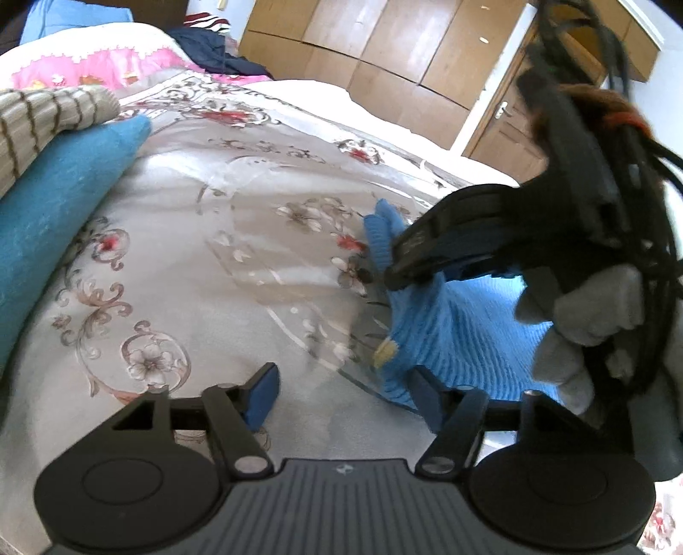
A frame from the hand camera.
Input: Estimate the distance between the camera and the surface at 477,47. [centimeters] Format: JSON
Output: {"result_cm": 150.4}
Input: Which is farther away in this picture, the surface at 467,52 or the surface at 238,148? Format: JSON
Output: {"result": "surface at 467,52"}
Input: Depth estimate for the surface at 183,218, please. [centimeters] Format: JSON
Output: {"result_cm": 22.5}
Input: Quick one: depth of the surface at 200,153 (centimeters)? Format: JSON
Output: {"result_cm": 29.3}
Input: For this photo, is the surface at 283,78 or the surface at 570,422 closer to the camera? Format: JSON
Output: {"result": "surface at 570,422"}
